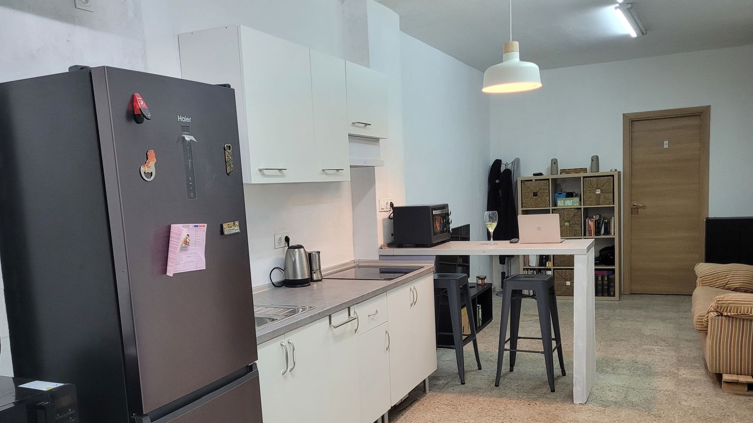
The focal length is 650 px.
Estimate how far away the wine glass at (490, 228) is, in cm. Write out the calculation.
Edges: (490, 210), (490, 244)
Physical span: about 24.0 cm
Apparent span = 244 - 210 = 34 px
Depth = focal length * physical span / apparent span = 650 * 24.0 / 34 = 458.8 cm
